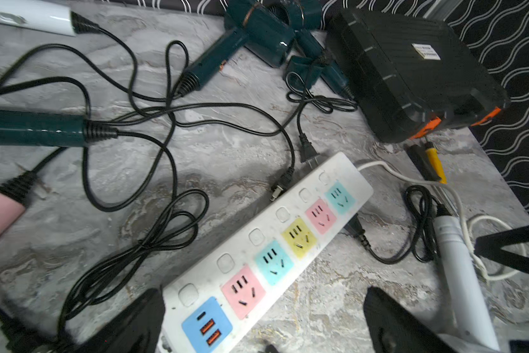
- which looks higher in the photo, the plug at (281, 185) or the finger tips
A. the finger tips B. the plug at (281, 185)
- B
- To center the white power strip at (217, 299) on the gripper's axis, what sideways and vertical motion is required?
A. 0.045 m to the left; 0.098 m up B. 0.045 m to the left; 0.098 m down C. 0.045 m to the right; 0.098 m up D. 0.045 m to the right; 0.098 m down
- B
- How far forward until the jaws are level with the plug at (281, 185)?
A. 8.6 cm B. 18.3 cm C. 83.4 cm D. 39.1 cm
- B
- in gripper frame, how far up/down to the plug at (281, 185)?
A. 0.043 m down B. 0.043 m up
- A
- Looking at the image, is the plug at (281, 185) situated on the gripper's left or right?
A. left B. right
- B
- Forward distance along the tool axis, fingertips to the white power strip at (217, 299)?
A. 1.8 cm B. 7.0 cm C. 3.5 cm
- B
